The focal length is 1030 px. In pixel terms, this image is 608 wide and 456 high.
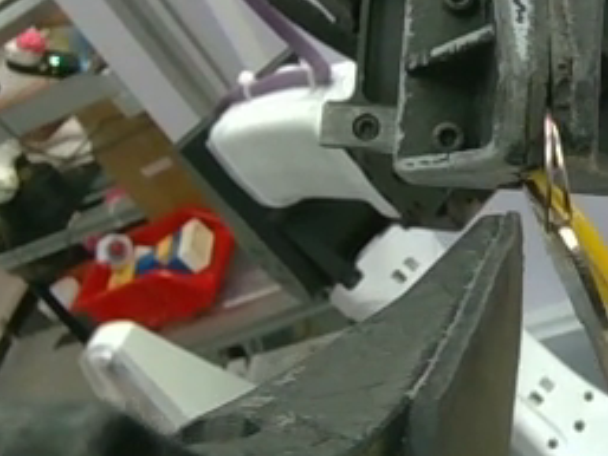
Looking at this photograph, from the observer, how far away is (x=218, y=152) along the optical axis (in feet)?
1.859

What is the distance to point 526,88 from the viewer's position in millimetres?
141

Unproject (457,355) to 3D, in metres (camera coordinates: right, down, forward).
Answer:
(0.014, 0.011, 0.092)

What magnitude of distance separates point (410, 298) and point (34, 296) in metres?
3.440

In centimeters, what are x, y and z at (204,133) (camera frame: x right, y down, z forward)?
(-4.9, -5.0, 56.9)

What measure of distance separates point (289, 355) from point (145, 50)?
413 mm

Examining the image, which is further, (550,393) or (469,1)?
(550,393)

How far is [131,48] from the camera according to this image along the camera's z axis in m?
0.828

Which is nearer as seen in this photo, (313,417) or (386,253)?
(313,417)

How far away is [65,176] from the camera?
1.736 m

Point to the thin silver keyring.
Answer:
(554, 161)

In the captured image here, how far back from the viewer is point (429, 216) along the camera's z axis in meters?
0.399

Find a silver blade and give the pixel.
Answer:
[602,341]

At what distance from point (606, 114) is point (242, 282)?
112.9cm

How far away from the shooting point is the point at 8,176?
1767mm

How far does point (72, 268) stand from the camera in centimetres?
171.6

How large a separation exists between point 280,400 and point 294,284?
52.5cm

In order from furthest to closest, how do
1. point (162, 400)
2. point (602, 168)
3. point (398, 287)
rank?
point (162, 400) → point (398, 287) → point (602, 168)

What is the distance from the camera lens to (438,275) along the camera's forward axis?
114 millimetres
